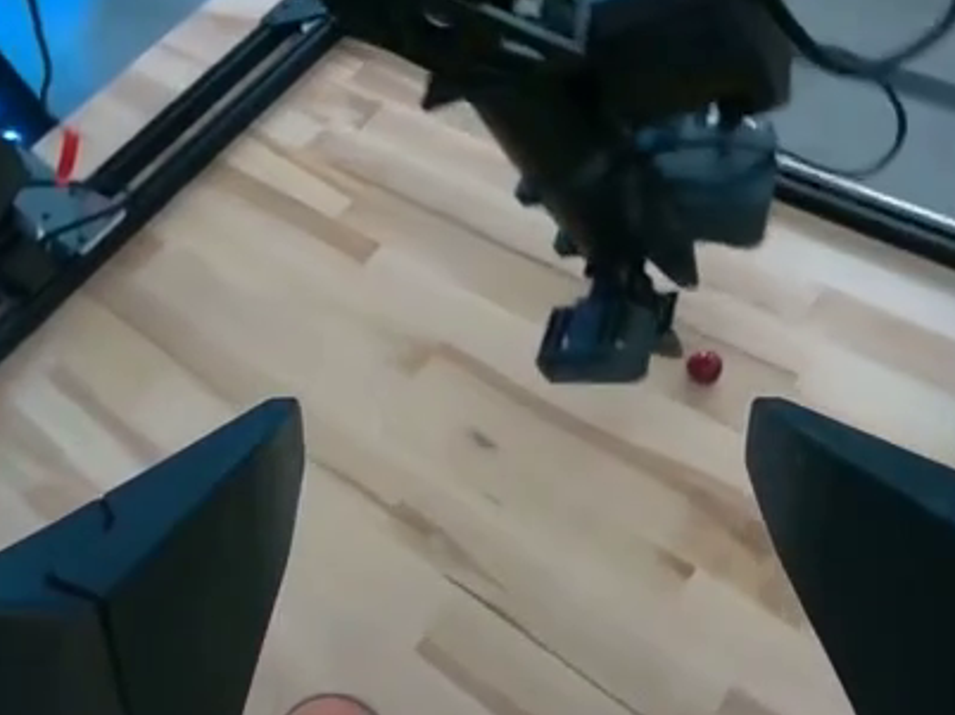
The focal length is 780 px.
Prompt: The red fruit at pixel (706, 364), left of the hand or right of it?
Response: right

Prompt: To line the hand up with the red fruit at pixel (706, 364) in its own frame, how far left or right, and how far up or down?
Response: right by 5.6 in; down by 6.4 in

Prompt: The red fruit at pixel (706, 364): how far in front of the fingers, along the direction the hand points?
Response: 14.3 in

